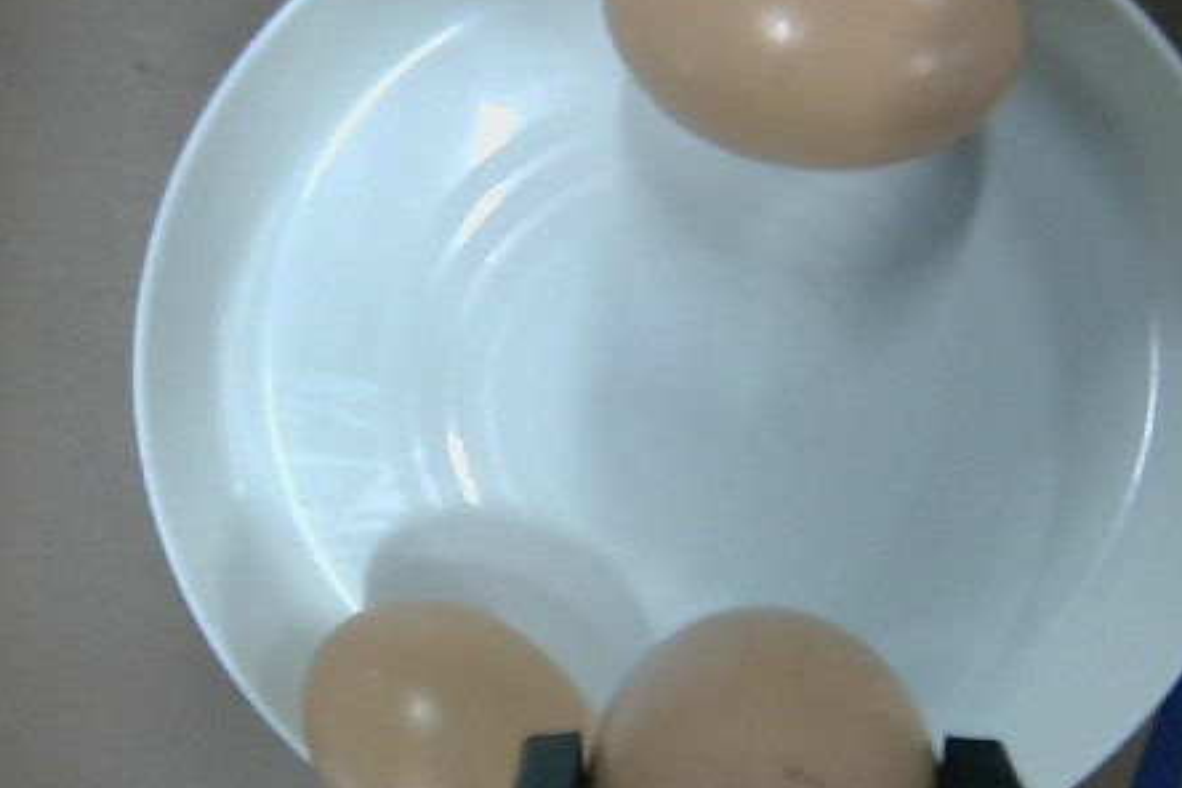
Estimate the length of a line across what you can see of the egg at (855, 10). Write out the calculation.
Actual size ≈ 5.7 cm
Opposite edges: (605, 10), (1020, 10)
Size in the image = 1020 - 605 = 415 px
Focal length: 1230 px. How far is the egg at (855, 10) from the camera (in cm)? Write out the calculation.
Depth = focal length · actual size / size in the image = 1230 · 5.7 / 415 = 16.9 cm
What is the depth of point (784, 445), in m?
0.216
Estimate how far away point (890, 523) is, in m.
0.219
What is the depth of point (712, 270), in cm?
20.6
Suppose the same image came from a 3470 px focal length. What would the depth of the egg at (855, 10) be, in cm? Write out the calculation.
Depth = focal length · actual size / size in the image = 3470 · 5.7 / 415 = 47.7 cm
